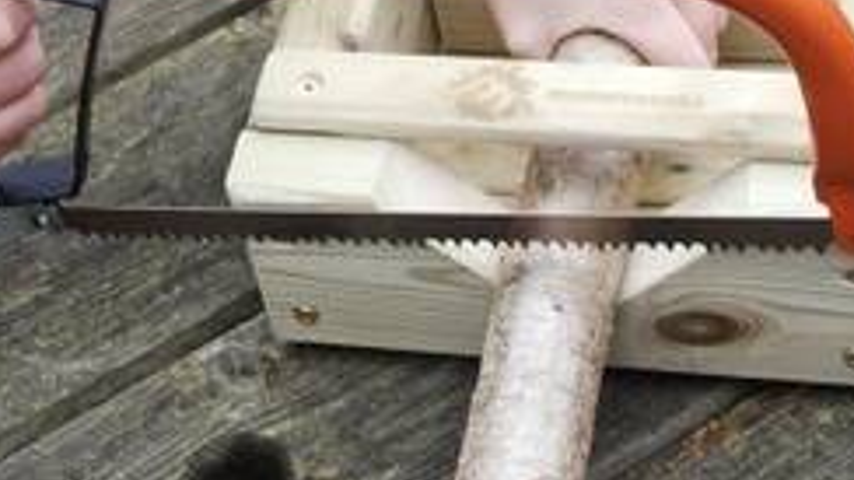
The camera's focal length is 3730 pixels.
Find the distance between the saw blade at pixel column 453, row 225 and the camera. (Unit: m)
1.482 m
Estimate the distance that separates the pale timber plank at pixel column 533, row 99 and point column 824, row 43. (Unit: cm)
17.2 cm
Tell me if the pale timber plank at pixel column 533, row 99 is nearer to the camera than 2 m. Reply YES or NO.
YES
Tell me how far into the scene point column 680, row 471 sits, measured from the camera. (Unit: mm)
1487 mm
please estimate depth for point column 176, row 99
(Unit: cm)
167.6 cm
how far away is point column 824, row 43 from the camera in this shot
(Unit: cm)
133.3 cm
